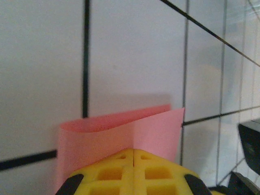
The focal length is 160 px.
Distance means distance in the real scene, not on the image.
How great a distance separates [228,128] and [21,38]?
27.9 cm

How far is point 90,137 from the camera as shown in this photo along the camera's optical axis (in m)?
0.080

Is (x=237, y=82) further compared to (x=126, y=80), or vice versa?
(x=237, y=82)

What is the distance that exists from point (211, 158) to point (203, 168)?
0.081ft

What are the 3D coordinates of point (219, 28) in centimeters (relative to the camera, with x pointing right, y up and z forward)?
(11.4, 8.9, 20.1)

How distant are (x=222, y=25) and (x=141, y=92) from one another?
177 mm

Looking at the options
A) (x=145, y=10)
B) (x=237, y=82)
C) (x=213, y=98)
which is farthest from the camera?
(x=237, y=82)

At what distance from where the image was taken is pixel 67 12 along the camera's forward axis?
0.074 meters

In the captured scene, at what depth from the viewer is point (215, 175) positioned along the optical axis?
0.218 m

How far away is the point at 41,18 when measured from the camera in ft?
0.220

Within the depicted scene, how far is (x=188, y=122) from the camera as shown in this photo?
0.520ft

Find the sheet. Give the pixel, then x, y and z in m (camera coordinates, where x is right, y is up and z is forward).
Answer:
(122, 130), at (-0.004, -0.019, 0.095)

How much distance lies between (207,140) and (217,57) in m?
0.105

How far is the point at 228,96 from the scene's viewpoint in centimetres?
23.8

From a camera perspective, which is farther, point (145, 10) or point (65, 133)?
point (145, 10)

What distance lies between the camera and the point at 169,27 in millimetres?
129

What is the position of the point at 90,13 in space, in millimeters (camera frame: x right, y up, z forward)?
(-20, 44, 82)

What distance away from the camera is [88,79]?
8.3 cm
